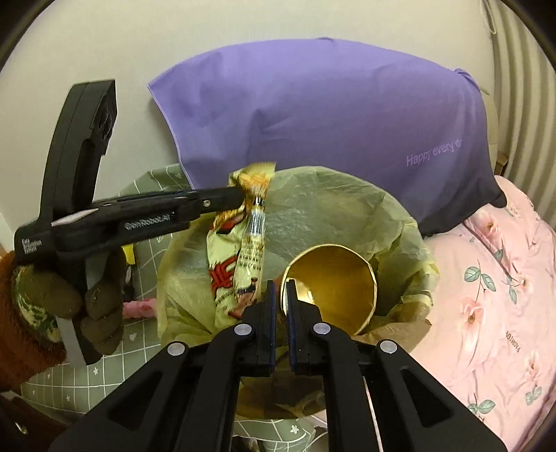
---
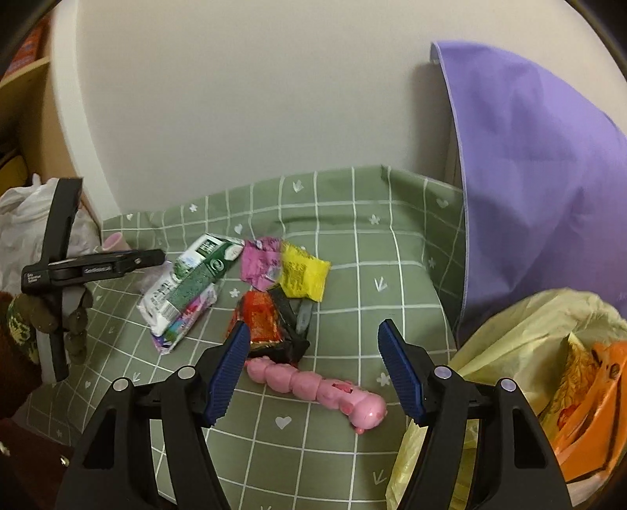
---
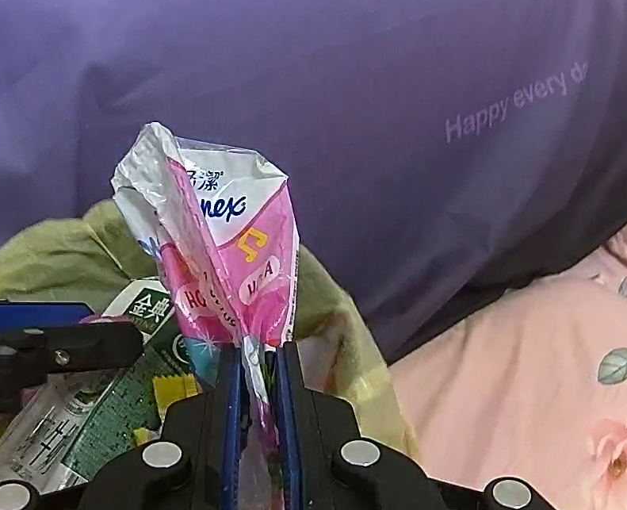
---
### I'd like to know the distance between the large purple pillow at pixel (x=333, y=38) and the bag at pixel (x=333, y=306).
0.276 metres

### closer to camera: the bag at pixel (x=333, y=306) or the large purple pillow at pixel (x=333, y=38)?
the bag

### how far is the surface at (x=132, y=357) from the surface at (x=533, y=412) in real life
0.425 metres

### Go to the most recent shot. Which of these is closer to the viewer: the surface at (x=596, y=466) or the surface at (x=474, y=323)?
the surface at (x=596, y=466)

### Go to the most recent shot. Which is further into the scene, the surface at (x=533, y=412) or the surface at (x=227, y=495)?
the surface at (x=533, y=412)

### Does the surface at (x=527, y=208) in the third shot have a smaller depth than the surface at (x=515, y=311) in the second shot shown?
no

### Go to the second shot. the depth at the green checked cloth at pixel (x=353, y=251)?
0.282 metres

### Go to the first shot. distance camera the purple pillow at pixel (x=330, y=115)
0.304 metres

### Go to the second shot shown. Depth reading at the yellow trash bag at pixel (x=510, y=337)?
0.114 metres

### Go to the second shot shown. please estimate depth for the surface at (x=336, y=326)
0.251 metres

